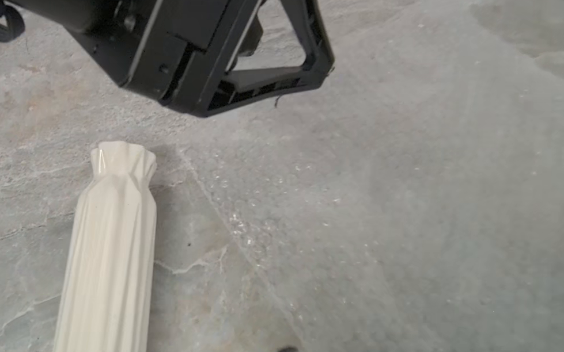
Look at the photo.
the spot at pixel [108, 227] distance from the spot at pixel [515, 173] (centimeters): 32
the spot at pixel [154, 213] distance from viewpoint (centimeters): 28
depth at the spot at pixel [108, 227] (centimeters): 25
